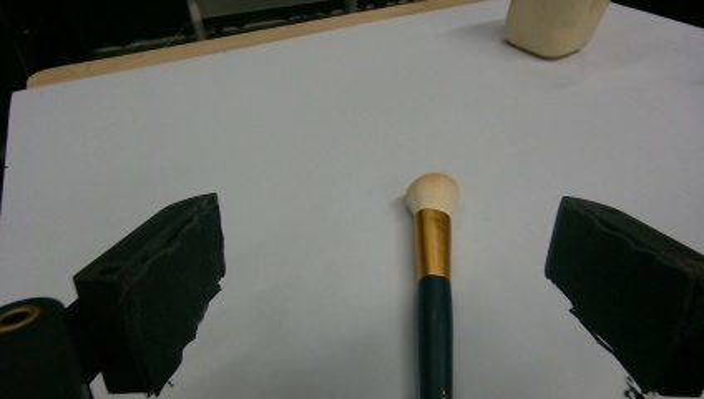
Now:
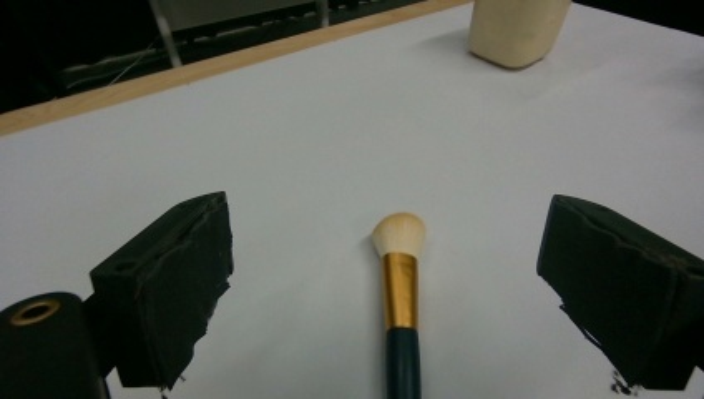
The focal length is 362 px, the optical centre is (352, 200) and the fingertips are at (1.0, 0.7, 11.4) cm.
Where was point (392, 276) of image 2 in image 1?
[426, 230]
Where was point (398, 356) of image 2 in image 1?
[432, 302]
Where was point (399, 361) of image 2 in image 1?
[432, 307]
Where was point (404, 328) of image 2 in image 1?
[437, 276]
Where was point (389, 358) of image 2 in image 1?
[422, 306]
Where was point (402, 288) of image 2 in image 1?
[436, 241]
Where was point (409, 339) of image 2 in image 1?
[442, 288]
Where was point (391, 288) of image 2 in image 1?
[424, 241]
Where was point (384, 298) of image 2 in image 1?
[417, 251]
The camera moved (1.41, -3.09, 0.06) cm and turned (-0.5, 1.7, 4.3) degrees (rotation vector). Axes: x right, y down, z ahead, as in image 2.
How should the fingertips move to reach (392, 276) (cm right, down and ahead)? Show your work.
In image 1: (426, 230)
Lens distortion: small
Without the rotation = (426, 230) rotated by (0.5, -1.7, -4.3) degrees = (417, 221)
Parallax in y = 221 − 276 = -55 px
Pixels from centre = 221 − 200 = 21 px
Depth = (focal length × move down − pixels from centre × move ahead) ÷ parallax = (362 × (-3.09) − 21 × 0.06) ÷ (-55) = (-1118.58 − 1.26) ÷ (-55) = -1119.84 ÷ (-55) = 20.4 cm
Right of the camera = (x − centre x) × depth ÷ focal length = (392 − 352) × 20.4 ÷ 362 = 2.3 cm
Down from the camera = (y − centre y) × depth ÷ focal length = (276 − 200) × 20.4 ÷ 362 = 4.3 cm
From the fingertips = (right, down, depth) − fingertips = (2.3, 4.3, 20.4) − (1.0, 0.7, 11.4) = (1.3, 3.6, 9.0) cm
Between the fingers? no
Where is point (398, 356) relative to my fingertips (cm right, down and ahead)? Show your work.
In image 1: (432, 302)
Lens distortion: small
Without the rotation = (432, 302) rotated by (0.5, -1.7, -4.3) degrees = (428, 292)
Parallax in y = 292 − 356 = -64 px
Pixels from centre = 292 − 200 = 92 px
Depth = (focal length × move down − pixels from centre × move ahead) ÷ parallax = (362 × (-3.09) − 92 × 0.06) ÷ (-64) = (-1118.58 − 5.52) ÷ (-64) = -1124.1 ÷ (-64) = 17.6 cm
Right of the camera = (x − centre x) × depth ÷ focal length = (398 − 352) × 17.6 ÷ 362 = 2.2 cm
Down from the camera = (y − centre y) × depth ÷ focal length = (356 − 200) × 17.6 ÷ 362 = 7.6 cm
From the fingertips = (right, down, depth) − fingertips = (2.2, 7.6, 17.6) − (1.0, 0.7, 11.4) = (1.2, 6.9, 6.2) cm
Between the fingers? no
